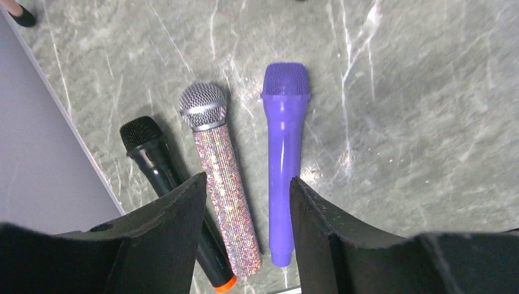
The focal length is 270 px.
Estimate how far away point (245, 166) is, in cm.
32.5
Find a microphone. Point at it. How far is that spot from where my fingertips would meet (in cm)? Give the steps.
Where the fingertips would meet: pixel (248, 179), depth ≈ 14.9 cm
Microphone: pixel (202, 99), depth ≈ 26.8 cm
Forward = object depth - fingertip depth = 26.8 - 14.9 = 11.9 cm
Right of the fingertips ≈ -5.1 cm
Down from the fingertips ≈ -6.7 cm
Straight-line distance = sqrt(forward^2 + right^2 + down^2) = sqrt(11.9^2 + (-5.1)^2 + (-6.7)^2) = 14.6 cm
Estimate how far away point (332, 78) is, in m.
0.279
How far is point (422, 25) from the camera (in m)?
0.251
